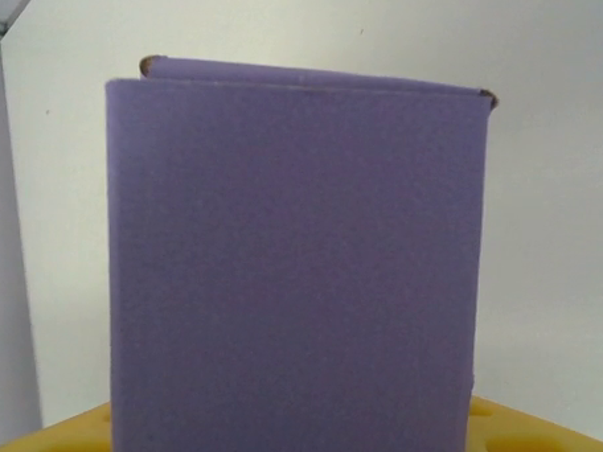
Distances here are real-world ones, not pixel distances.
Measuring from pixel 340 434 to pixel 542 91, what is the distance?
0.21 meters

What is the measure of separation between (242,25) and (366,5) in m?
0.11

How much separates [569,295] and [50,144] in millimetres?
587

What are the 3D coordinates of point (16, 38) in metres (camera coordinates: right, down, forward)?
(-0.384, -0.252, 0.680)

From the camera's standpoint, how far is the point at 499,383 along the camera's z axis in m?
0.25

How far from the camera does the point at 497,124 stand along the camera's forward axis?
239mm

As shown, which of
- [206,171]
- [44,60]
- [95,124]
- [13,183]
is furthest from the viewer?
[13,183]

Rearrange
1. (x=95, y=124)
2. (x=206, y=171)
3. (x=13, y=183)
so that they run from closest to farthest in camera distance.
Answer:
(x=206, y=171), (x=95, y=124), (x=13, y=183)

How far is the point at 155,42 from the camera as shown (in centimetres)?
43.9

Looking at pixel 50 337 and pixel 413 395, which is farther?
pixel 50 337

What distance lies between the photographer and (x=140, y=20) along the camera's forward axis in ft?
1.49

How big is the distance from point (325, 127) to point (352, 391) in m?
0.03

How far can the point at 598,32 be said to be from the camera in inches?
8.13

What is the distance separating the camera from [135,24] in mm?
459

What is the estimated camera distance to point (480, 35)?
241 millimetres

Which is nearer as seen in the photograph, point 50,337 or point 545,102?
point 545,102

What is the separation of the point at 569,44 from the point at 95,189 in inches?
17.94

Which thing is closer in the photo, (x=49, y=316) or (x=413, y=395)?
(x=413, y=395)

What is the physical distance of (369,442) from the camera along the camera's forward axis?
0.202ft

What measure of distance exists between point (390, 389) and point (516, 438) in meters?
0.02

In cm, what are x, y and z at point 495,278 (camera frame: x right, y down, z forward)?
(9.1, 2.5, 24.5)

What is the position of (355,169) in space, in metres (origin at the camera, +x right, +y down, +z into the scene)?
(0.006, -0.006, 0.058)

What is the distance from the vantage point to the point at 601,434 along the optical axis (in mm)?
217
